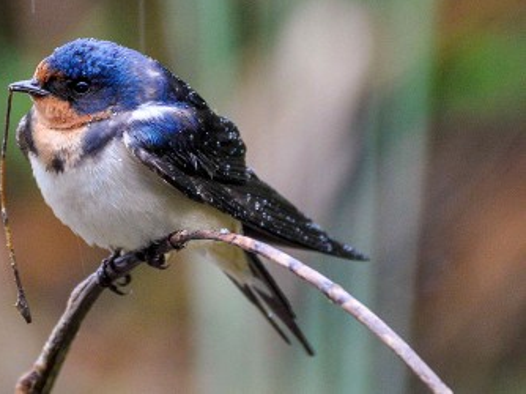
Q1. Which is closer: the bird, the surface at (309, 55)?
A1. bird

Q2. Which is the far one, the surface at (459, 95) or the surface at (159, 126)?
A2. surface at (459, 95)

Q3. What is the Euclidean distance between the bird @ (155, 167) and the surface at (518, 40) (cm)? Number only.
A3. 29.3

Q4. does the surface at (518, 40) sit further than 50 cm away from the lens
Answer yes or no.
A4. yes

